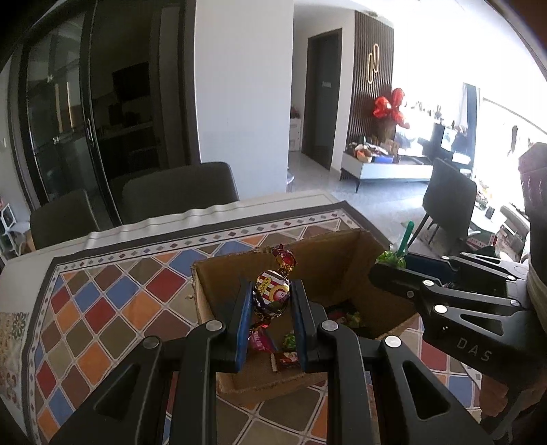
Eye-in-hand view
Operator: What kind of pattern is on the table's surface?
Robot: It has a grid of diamond-shaped tiles in colours like blue, brown and reddish tones.
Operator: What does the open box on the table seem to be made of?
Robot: Brown cardboard
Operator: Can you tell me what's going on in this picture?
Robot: A black gripper holds a small, shiny, dark red wrapped item above an open box with a few packaged items inside, on a patterned table in a room with dark chairs.
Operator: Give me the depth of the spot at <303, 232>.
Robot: 51.0 cm
